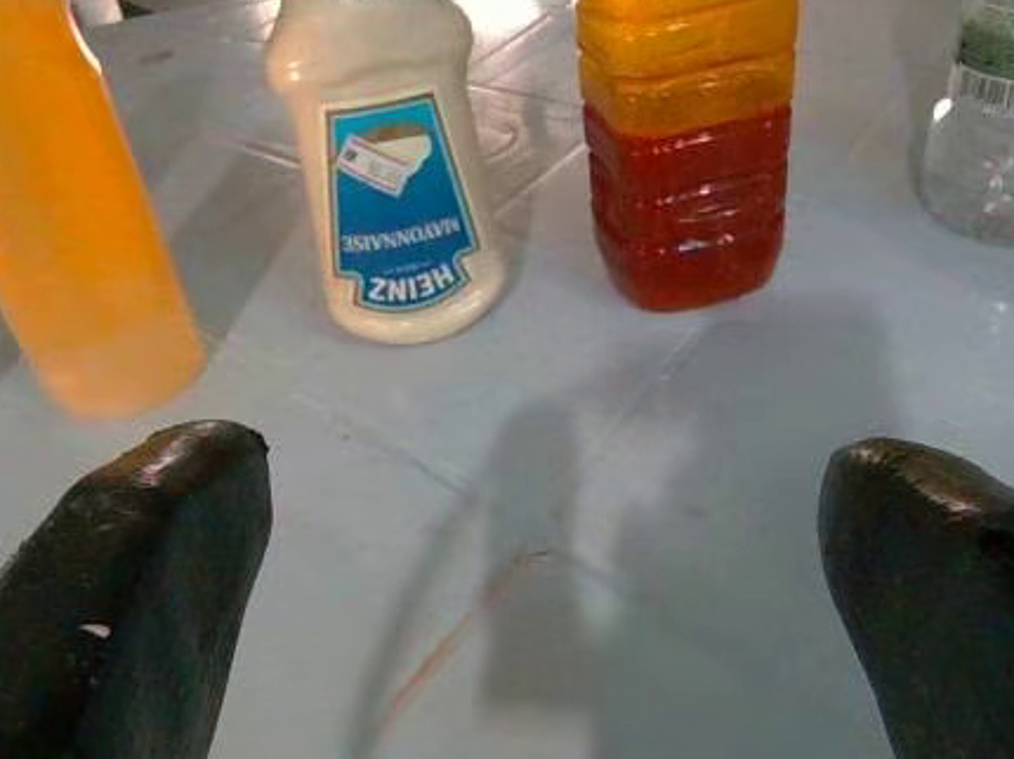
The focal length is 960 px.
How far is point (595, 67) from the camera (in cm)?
27.4
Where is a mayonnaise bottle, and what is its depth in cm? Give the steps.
Position in the image: (369, 48)
Edge pixels: (292, 109), (464, 84)
Apparent size = sqrt((464 - 292)**2 + (109 - 84)**2) = 174 px
True size ~ 5.0 cm
Distance = focal length * true size / apparent size = 960 * 5.0 / 174 = 27.6 cm
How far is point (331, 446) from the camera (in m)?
0.28
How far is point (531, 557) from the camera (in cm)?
23.7
